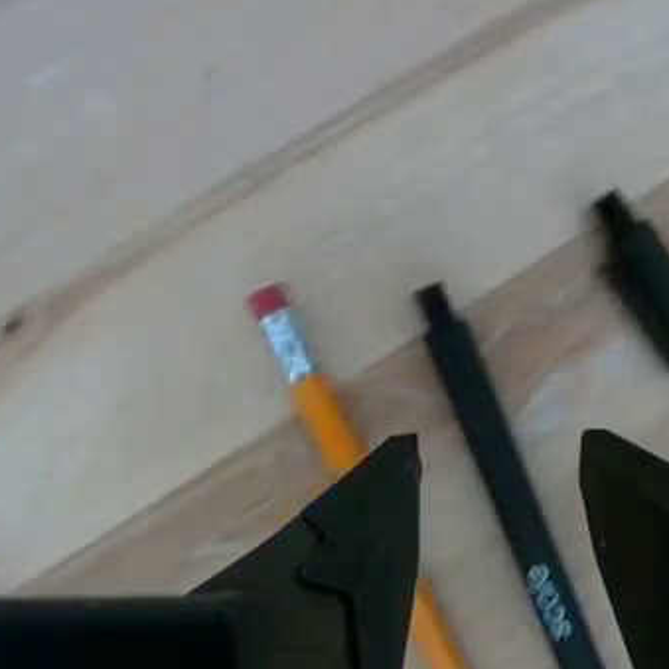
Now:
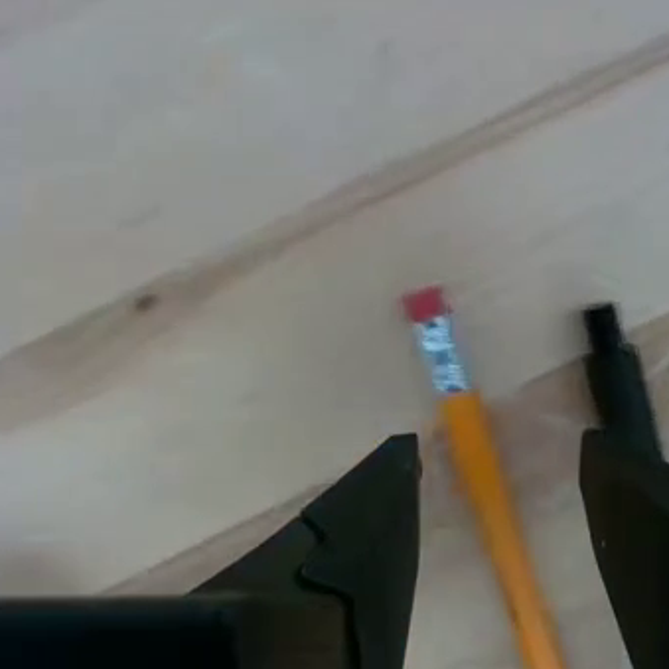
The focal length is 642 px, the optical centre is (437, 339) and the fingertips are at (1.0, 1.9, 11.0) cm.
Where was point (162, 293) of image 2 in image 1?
[28, 315]
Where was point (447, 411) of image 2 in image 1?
[299, 396]
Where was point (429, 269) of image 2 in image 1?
[272, 269]
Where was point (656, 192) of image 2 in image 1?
[472, 179]
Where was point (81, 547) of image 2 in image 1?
out of view
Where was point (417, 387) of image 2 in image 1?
[271, 378]
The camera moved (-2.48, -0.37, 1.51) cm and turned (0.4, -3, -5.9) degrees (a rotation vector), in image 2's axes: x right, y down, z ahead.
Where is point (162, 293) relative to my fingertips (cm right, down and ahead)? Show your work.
Match in image 1: (28, 315)
Lens distortion: small
With the camera's turn undone = (28, 315) rotated by (-0.4, 3, 5.9) degrees = (78, 281)
Parallax in x = 78 − 162 = -84 px
Pixels from centre = 78 − 437 = -359 px
Depth = (focal length × move right − pixels from centre × move ahead) / parallax = (642 × (-2.48) − (-359) × 1.51) / (-84) = (-1592.16 − (-542.09)) / (-84) = -1050.07 / (-84) = 12.5 cm
Right of the camera = (x − centre x) × depth / focal length = (162 − 437) × 12.5 / 642 = -5.4 cm
Down from the camera = (y − centre y) × depth / focal length = (293 − 339) × 12.5 / 642 = -0.9 cm
From the fingertips = (right, down, depth) − fingertips = (-5.4, -0.9, 12.5) − (1.0, 1.9, 11.0) = (-6.4, -2.8, 1.5) cm
Between the fingers? no
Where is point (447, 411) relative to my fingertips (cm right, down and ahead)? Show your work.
Match in image 1: (299, 396)
Lens distortion: small
With the camera's turn undone = (299, 396) rotated by (-0.4, 3, 5.9) degrees = (328, 387)
Parallax in x = 328 − 447 = -119 px
Pixels from centre = 328 − 437 = -109 px
Depth = (focal length × move right − pixels from centre × move ahead) / parallax = (642 × (-2.48) − (-109) × 1.51) / (-119) = (-1592.16 − (-164.59)) / (-119) = -1427.57 / (-119) = 12.0 cm
Right of the camera = (x − centre x) × depth / focal length = (447 − 437) × 12.0 / 642 = 0.2 cm
Down from the camera = (y − centre y) × depth / focal length = (411 − 339) × 12.0 / 642 = 1.3 cm
From the fingertips = (right, down, depth) − fingertips = (0.2, 1.3, 12.0) − (1.0, 1.9, 11.0) = (-0.8, -0.6, 1.0) cm
Between the fingers? maybe
